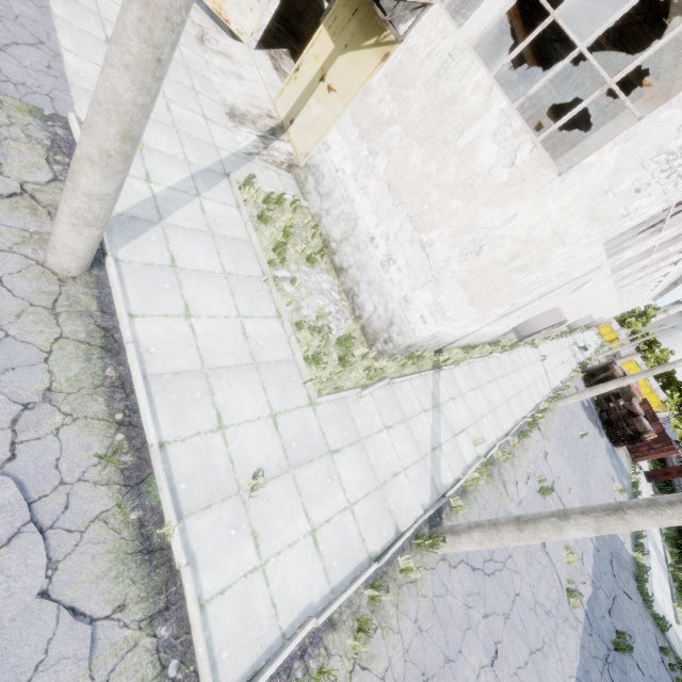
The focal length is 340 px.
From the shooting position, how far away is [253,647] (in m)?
4.29

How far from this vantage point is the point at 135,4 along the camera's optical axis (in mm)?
2662

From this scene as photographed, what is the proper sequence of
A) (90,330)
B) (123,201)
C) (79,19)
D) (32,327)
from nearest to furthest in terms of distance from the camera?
(32,327) → (90,330) → (123,201) → (79,19)

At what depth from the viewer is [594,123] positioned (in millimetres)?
25031

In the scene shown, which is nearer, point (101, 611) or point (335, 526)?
point (101, 611)

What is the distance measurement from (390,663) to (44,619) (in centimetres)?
493

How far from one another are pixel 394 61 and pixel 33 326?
9373mm

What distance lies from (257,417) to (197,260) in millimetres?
3214

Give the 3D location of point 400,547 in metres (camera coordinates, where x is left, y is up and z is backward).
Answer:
(-1.17, -4.07, -6.73)

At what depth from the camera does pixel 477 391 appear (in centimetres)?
1305

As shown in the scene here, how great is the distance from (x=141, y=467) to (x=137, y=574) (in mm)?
1173

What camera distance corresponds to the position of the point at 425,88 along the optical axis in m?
7.88

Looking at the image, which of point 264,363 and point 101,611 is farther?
point 264,363

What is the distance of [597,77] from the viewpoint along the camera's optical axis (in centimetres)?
1698

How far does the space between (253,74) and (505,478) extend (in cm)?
1589

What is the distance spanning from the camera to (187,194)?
23.5 ft

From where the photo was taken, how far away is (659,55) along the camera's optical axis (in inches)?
475

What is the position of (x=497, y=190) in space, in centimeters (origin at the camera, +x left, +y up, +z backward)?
(-320, 310, -700)

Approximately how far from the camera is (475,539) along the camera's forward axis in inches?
266

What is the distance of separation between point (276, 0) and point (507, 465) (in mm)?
17410

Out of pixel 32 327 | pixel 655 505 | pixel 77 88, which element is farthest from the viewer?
pixel 77 88

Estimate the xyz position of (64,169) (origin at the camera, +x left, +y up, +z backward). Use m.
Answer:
(4.47, 2.76, -5.51)

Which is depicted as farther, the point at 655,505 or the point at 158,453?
the point at 655,505
